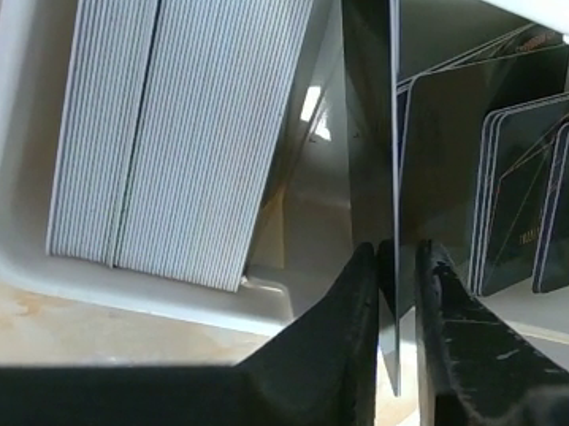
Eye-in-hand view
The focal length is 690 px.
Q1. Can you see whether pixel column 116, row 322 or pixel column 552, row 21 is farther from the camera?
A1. pixel column 116, row 322

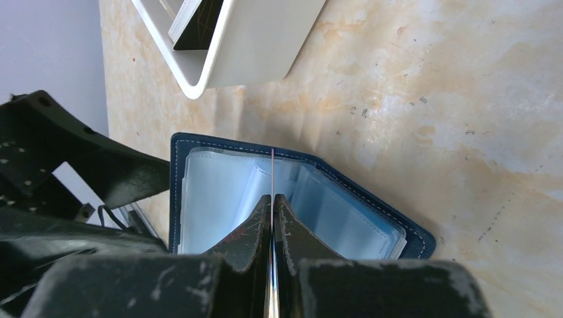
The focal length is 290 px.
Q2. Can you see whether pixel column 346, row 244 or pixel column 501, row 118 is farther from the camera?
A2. pixel column 346, row 244

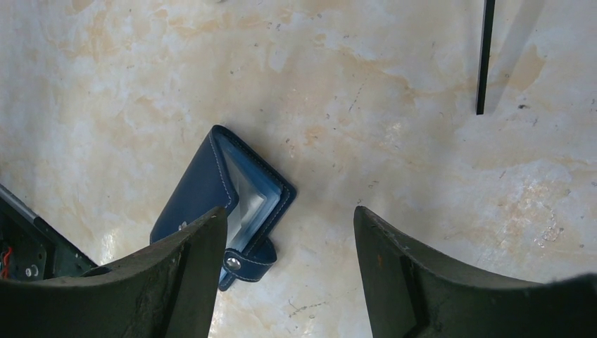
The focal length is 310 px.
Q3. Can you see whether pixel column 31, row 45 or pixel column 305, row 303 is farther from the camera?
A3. pixel column 31, row 45

